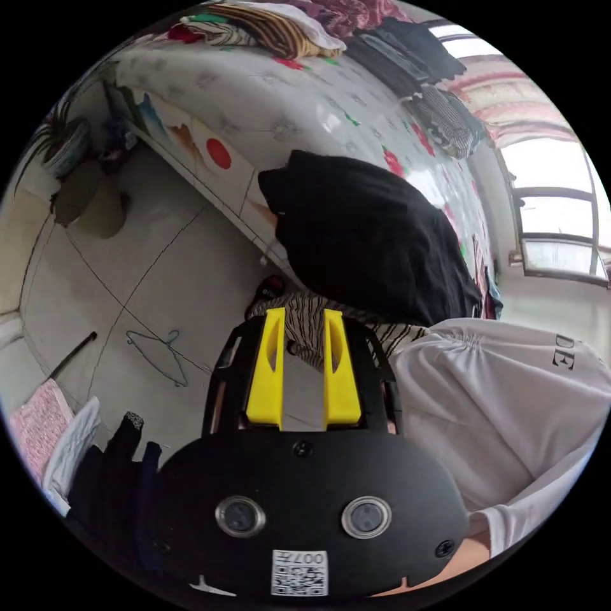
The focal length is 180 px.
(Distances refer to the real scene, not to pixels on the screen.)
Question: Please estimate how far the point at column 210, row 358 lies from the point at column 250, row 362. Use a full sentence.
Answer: The point at column 210, row 358 and the point at column 250, row 362 sit about 95.0 centimeters from each other.

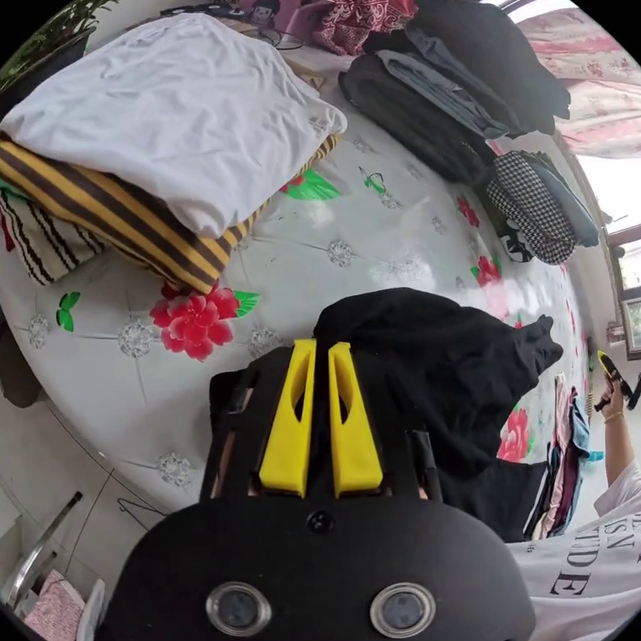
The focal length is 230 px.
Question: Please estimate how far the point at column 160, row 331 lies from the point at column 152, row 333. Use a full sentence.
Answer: The point at column 160, row 331 and the point at column 152, row 333 sit about 0.7 centimeters from each other.

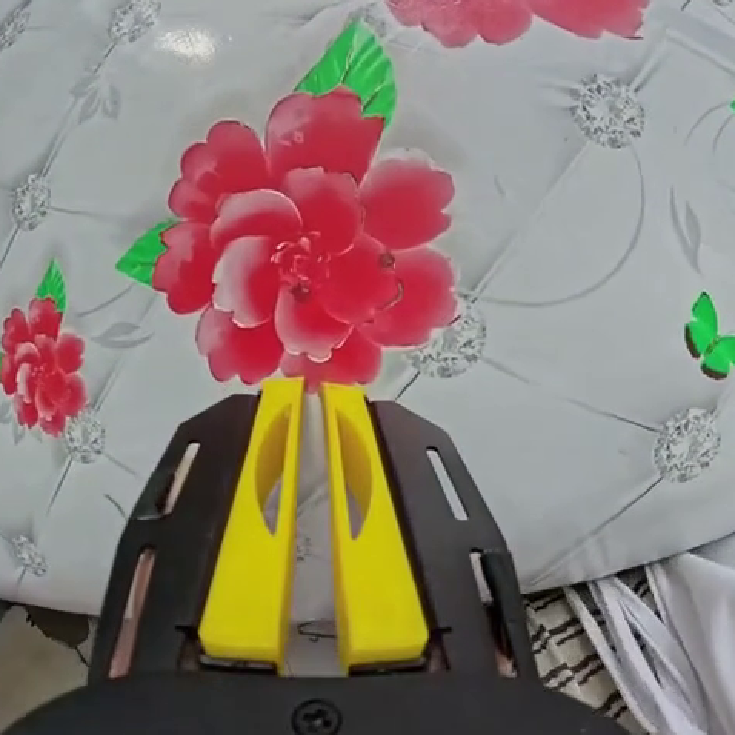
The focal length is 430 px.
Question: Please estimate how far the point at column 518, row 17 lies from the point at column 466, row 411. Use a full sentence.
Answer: The point at column 518, row 17 and the point at column 466, row 411 sit about 17.0 centimeters from each other.

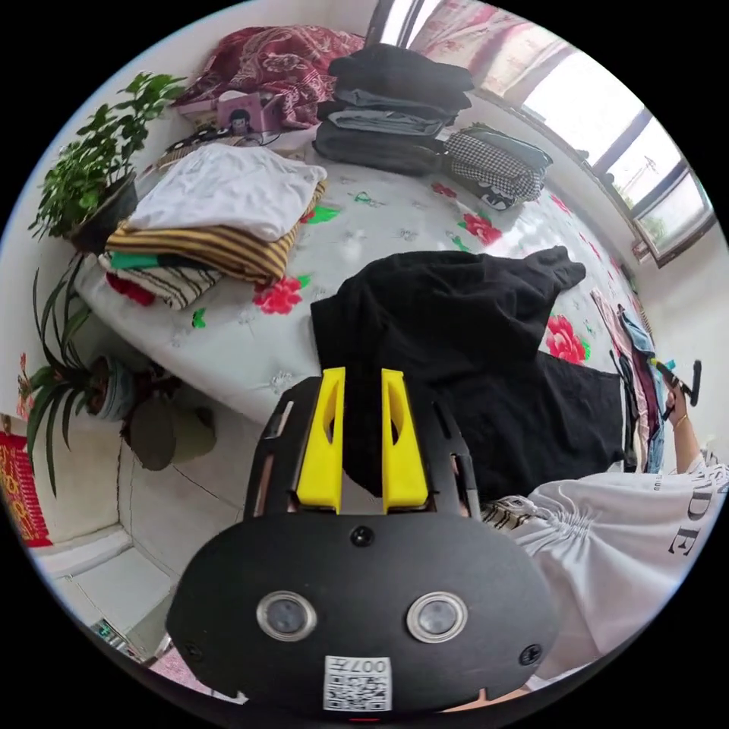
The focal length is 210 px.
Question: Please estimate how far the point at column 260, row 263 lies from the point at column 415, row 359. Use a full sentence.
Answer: The point at column 260, row 263 and the point at column 415, row 359 sit about 25.2 centimeters from each other.

